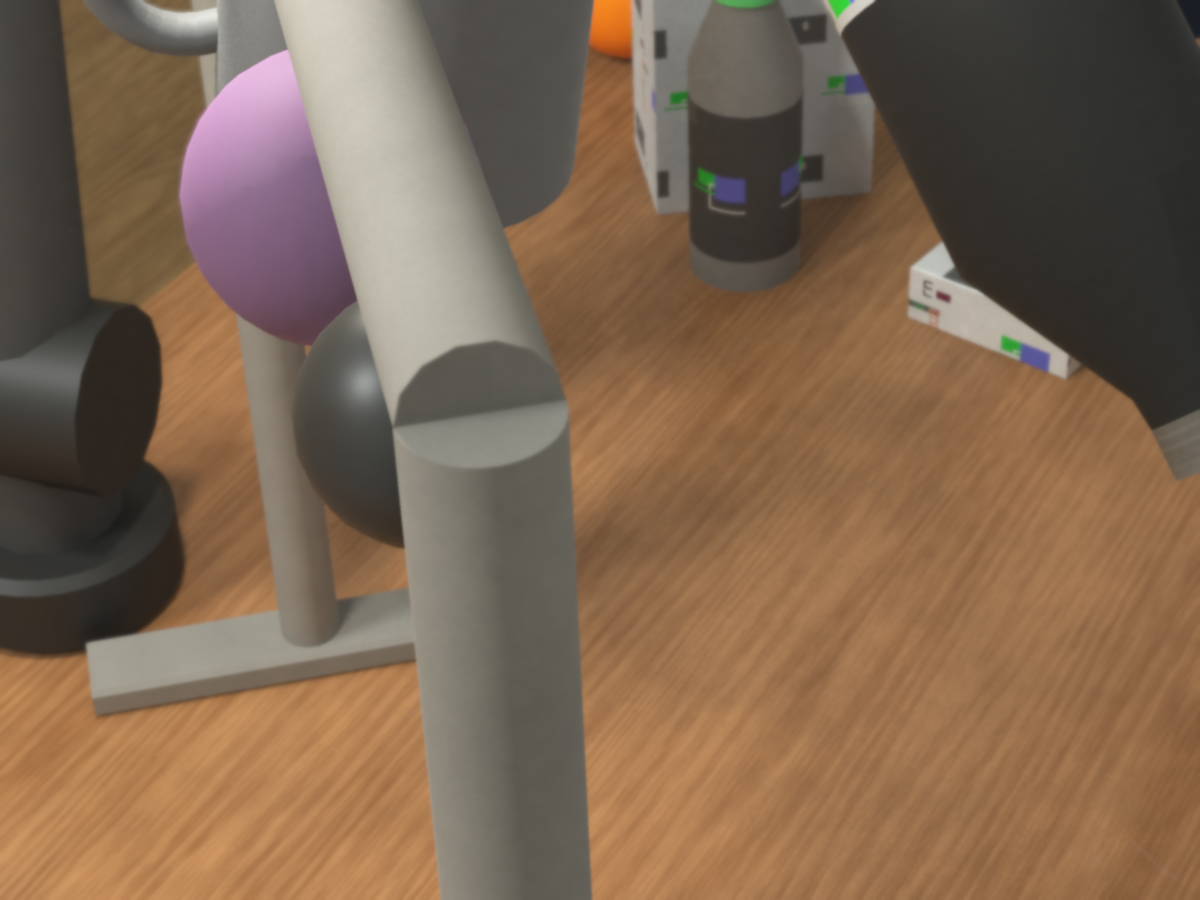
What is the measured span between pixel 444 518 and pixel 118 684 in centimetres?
62.6

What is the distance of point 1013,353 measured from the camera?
106.1cm

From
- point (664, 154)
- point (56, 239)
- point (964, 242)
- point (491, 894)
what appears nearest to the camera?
point (491, 894)

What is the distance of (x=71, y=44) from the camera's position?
1578mm

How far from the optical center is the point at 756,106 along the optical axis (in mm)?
1053

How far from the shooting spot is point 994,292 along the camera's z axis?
717 millimetres

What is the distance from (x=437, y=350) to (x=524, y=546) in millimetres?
26

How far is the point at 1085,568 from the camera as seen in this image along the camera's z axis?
956 mm

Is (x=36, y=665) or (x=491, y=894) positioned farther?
(x=36, y=665)

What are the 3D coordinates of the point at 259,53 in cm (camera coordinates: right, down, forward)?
(-7.4, -8.6, 55.4)

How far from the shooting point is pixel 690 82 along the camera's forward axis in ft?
3.495

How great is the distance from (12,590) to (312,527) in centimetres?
11.7

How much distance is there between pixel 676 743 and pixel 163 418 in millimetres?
285

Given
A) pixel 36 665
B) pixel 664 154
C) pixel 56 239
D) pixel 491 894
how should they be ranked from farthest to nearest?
pixel 664 154, pixel 36 665, pixel 56 239, pixel 491 894

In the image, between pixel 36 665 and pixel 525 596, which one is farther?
pixel 36 665

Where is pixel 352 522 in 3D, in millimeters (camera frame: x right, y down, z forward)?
(-36, 11, 373)

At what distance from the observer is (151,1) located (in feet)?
5.368

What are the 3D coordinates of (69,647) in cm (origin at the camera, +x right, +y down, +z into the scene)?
(-19.3, 7.2, 93.0)

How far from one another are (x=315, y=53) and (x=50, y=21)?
50.0cm

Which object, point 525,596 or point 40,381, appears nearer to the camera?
point 525,596

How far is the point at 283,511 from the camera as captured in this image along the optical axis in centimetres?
87.8

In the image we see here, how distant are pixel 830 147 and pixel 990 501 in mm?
230

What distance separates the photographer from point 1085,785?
866mm
